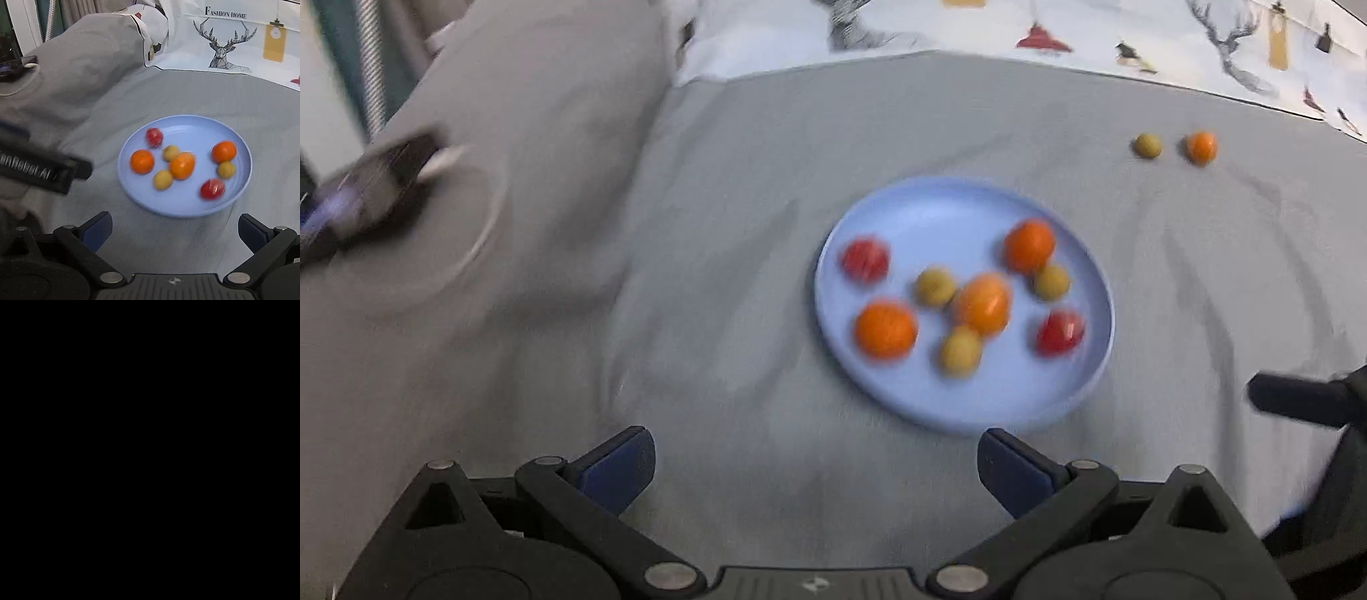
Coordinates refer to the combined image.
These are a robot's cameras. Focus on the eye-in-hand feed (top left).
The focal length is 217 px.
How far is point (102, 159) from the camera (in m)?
0.353
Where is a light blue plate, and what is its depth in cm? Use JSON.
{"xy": [177, 208], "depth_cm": 28.7}
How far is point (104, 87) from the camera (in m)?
0.455
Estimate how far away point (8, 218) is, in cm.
23.4
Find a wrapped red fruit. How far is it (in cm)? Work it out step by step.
Position in the image: (154, 137)
Edges: (154, 127), (154, 148)
Span in pixels = 148 − 127 = 21 px
True span ≈ 3.3 cm
Distance from the camera = focal length × true span / span in pixels = 217 × 3.3 / 21 = 34.1 cm
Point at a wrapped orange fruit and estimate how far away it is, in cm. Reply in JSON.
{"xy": [182, 166], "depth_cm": 29.9}
